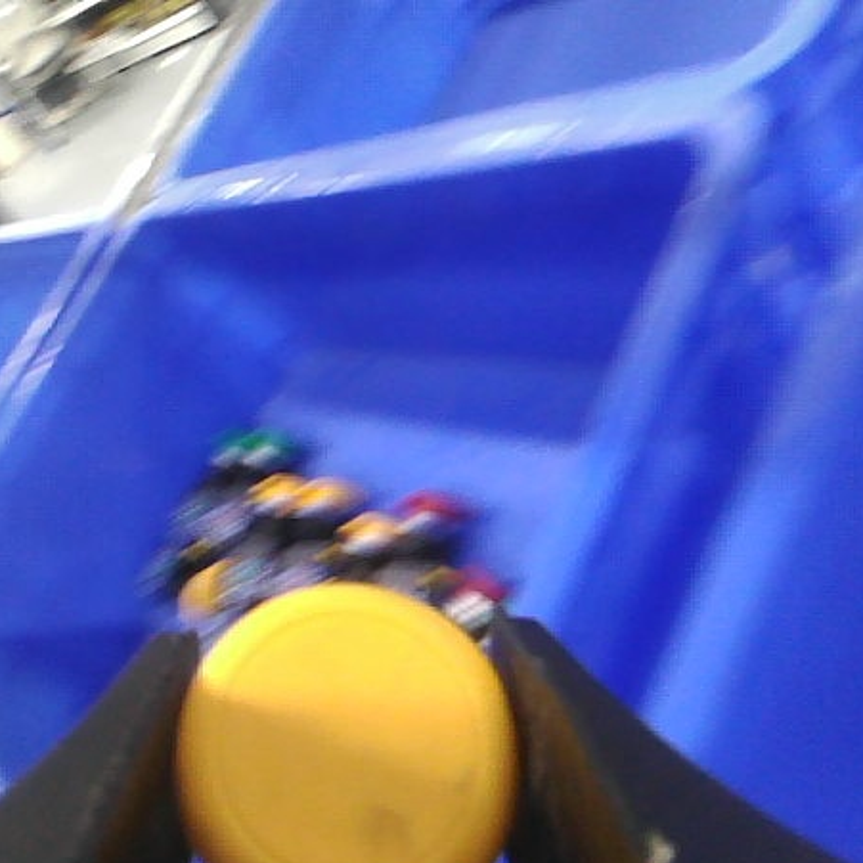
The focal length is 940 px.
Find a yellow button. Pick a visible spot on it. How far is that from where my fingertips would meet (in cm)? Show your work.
Where the fingertips would meet: pixel (351, 695), depth ≈ 11.7 cm
Yellow button: pixel (347, 747), depth ≈ 10.3 cm
Forward = object depth - fingertip depth = 10.3 - 11.7 = -1.4 cm
Right of the fingertips ≈ -0.1 cm
Down from the fingertips ≈ 0.2 cm
Straight-line distance = √(forward² + right² + down²) = √((-1.4)² + (-0.1)² + 0.2²) = 1.4 cm
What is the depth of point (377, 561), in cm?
50.8
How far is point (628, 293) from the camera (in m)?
0.420
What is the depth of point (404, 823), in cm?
10.0
